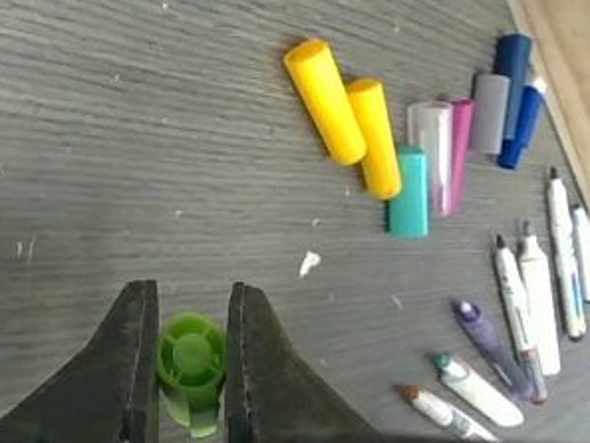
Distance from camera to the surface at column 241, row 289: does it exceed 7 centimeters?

yes

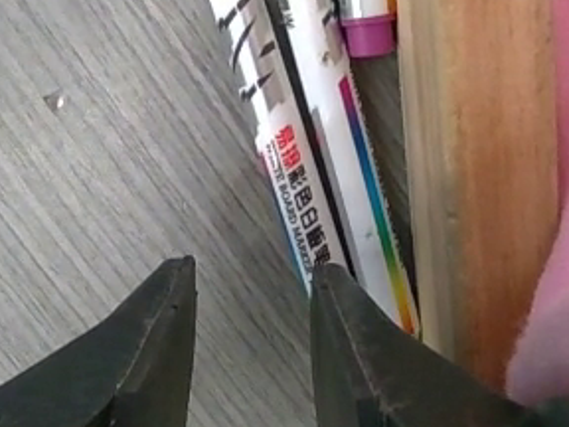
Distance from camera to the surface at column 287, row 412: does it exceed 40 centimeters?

no

